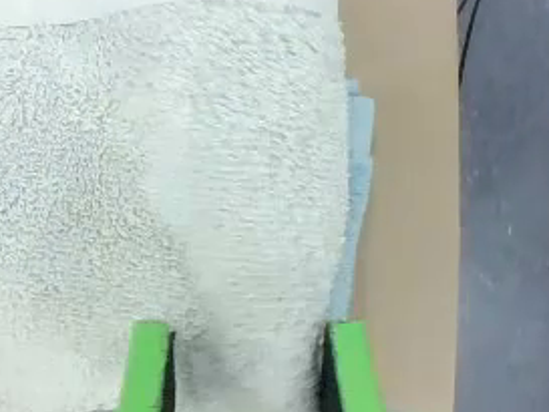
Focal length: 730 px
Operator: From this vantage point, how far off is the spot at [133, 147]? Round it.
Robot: 15 cm
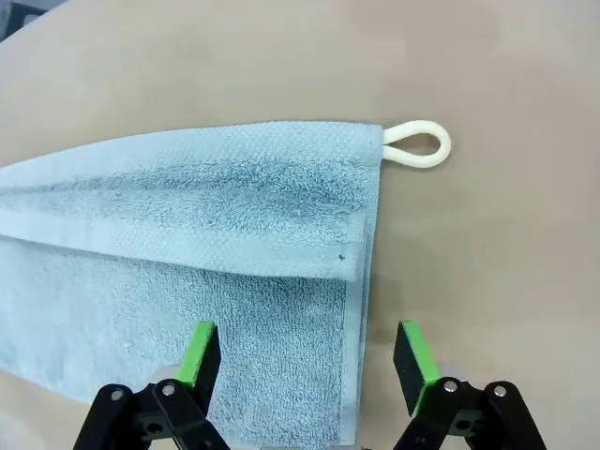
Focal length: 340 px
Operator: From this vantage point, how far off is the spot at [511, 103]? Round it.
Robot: 13 cm
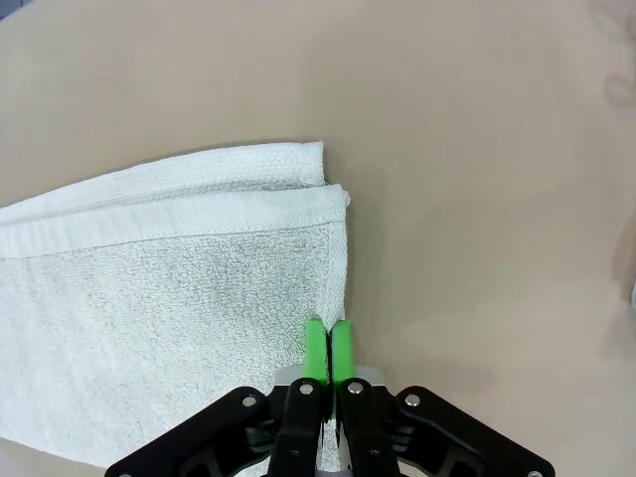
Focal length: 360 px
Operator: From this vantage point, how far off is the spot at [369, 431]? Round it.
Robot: 8 cm
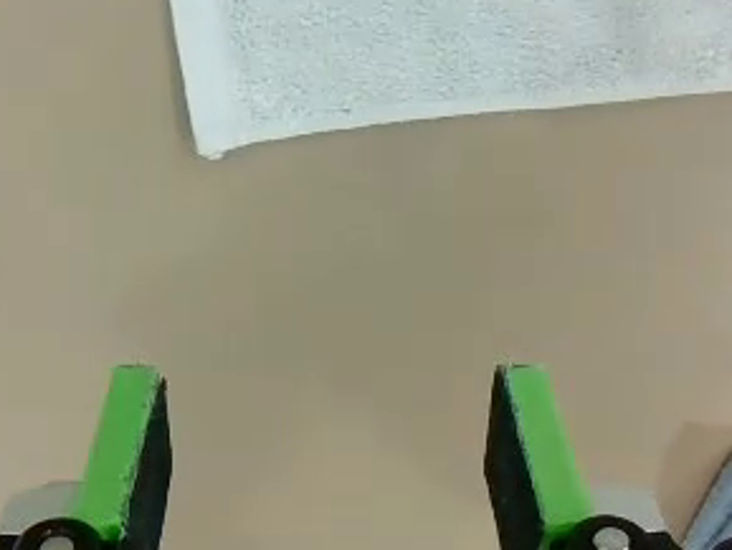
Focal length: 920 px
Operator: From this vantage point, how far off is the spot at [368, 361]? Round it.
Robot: 37 cm
